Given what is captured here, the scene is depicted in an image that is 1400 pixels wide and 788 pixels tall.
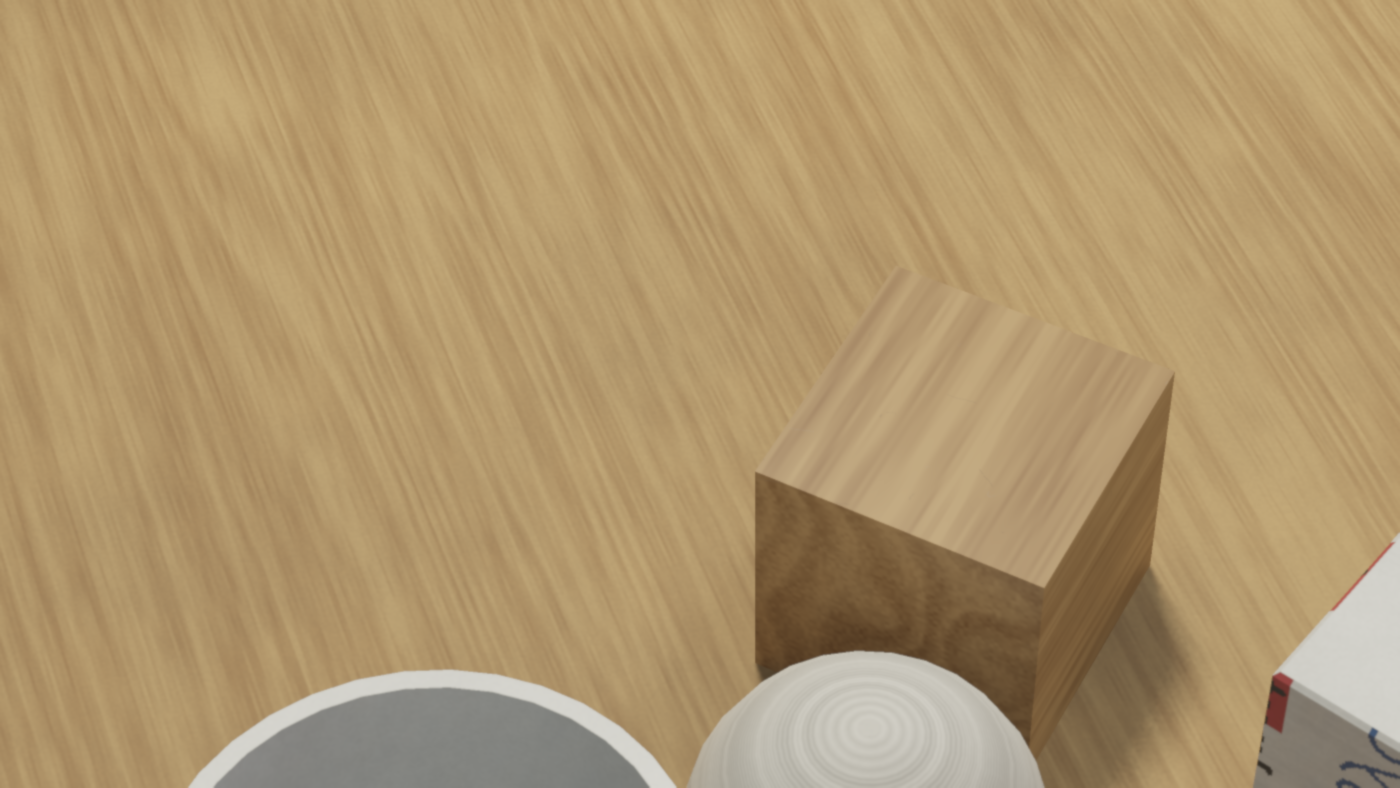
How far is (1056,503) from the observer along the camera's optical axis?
0.582 m

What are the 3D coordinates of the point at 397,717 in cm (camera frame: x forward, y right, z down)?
(52.9, -4.3, 4.6)

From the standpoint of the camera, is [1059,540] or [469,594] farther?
[469,594]

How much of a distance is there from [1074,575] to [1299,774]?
0.062m

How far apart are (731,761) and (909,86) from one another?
201 mm

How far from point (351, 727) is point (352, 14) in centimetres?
23.6

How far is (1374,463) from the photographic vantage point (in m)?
0.651

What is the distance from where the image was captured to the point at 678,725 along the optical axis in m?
0.616

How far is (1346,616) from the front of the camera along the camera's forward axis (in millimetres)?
532

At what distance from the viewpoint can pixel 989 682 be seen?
1.952 feet

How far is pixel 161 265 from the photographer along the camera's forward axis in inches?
27.01

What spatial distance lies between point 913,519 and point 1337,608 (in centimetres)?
7.5

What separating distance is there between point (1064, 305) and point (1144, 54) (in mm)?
68

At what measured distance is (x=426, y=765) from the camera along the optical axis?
536mm

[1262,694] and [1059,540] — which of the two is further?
[1262,694]

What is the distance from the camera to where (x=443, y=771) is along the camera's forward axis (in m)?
0.537

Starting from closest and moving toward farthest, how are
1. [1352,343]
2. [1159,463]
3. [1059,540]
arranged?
[1059,540] → [1159,463] → [1352,343]

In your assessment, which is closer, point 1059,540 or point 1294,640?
point 1059,540

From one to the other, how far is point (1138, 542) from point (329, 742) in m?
0.159

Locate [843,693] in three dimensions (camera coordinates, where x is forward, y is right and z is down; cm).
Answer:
(55.1, 2.1, 4.4)

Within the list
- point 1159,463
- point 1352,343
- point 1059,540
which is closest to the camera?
point 1059,540

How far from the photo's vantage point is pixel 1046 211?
692 millimetres

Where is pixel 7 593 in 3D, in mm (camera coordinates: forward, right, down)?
(636, -118, 34)
